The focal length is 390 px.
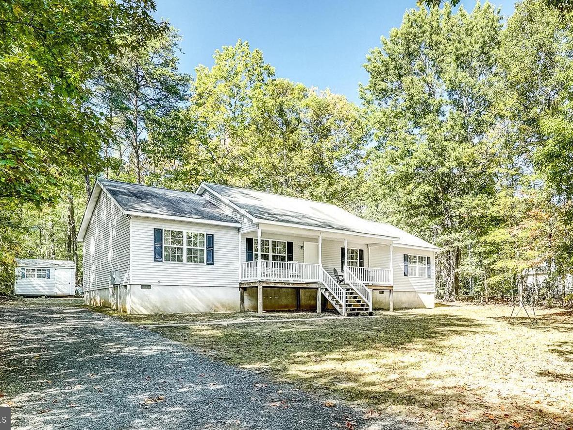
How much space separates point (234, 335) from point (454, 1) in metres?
8.62

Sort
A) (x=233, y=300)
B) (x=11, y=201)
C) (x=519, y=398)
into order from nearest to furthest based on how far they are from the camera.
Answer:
(x=519, y=398), (x=11, y=201), (x=233, y=300)

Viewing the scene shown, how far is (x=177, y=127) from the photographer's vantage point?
28.8 m

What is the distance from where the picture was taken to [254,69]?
32.1m

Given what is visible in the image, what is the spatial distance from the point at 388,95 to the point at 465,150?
834 cm

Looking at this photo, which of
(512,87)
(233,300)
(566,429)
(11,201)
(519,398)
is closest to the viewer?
(566,429)

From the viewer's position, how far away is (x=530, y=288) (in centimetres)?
2273

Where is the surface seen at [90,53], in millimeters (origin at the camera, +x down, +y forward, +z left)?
(-3347, 7895, 4069)

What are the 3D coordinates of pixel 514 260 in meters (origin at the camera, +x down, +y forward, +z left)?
(2.20, 18.99, -11.09)

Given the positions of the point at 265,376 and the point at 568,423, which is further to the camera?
the point at 265,376

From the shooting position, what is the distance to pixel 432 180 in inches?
1099

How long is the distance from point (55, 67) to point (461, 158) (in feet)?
81.4

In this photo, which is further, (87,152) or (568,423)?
(87,152)

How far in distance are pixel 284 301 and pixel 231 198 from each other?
570 cm

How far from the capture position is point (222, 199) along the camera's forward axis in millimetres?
18233

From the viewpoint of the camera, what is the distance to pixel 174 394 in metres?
5.05

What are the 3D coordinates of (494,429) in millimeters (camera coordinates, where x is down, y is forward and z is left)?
(2235, 4065, -2159)

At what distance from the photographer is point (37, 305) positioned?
18.5 meters

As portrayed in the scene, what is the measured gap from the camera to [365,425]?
13.5 feet

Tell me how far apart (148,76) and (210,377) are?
2750cm

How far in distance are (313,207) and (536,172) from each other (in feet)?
37.9

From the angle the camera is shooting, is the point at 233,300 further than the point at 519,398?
Yes

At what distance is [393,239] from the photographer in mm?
20460
